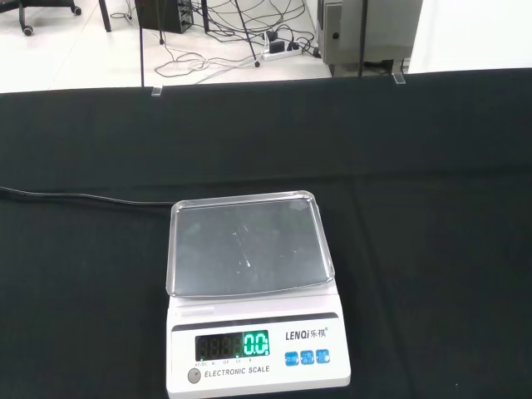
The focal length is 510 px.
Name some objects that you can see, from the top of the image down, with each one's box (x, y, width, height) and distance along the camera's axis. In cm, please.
black power cable: [110, 0, 22, 21], 340.9 cm
white power strip: [263, 42, 40, 19], 292.3 cm
white electronic scale: [166, 191, 185, 208], 55.2 cm

